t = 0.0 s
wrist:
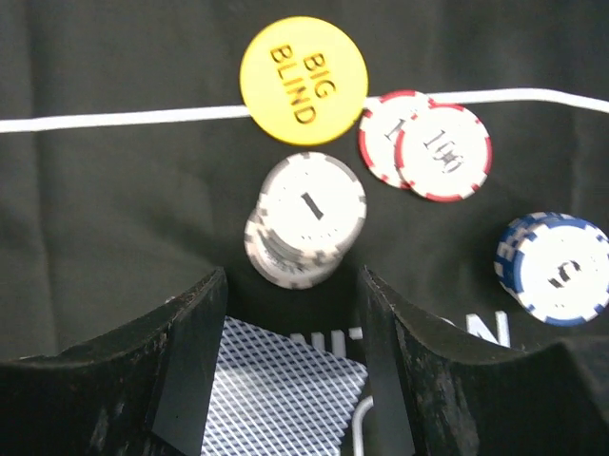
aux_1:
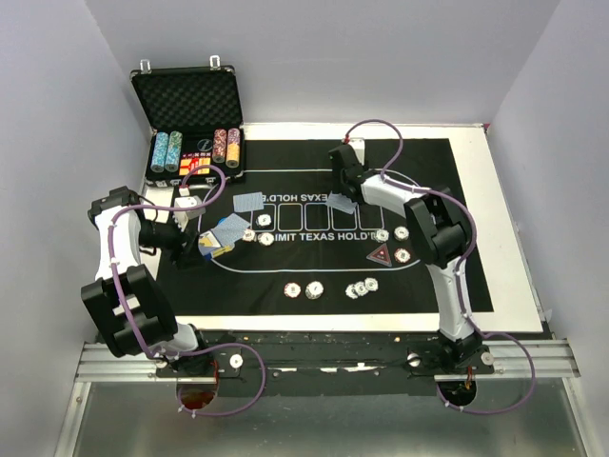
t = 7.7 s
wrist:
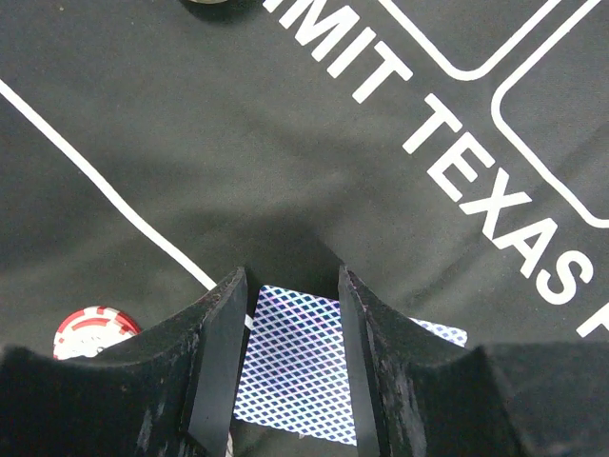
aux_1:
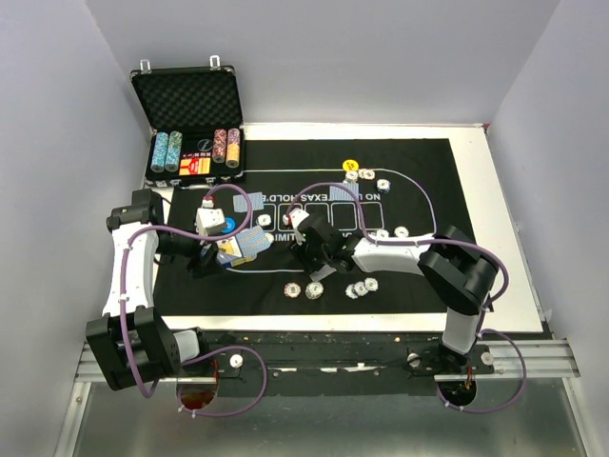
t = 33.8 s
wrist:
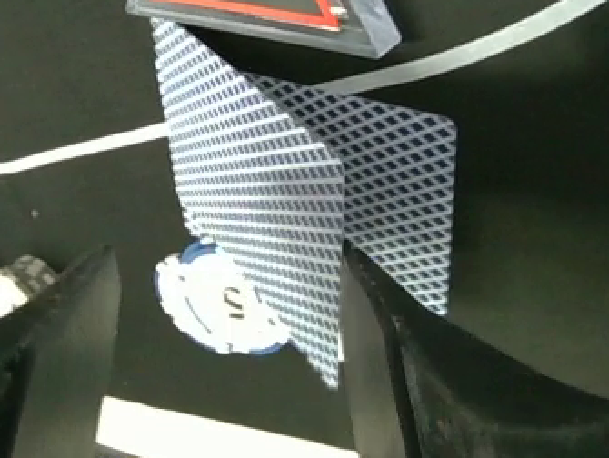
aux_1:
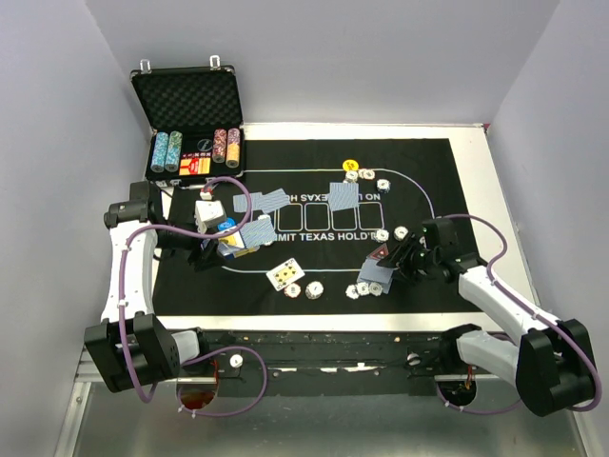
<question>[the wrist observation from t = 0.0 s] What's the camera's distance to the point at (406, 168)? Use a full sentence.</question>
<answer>The camera is separated from the point at (406, 168) by 151 millimeters.</answer>
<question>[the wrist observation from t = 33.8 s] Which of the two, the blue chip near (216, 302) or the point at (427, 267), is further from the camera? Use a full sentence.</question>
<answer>When the blue chip near (216, 302) and the point at (427, 267) are compared by camera distance, the farther is the blue chip near (216, 302).</answer>
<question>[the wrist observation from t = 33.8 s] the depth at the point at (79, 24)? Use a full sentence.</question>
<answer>Looking through the camera, the point at (79, 24) is about 202 millimeters away.</answer>
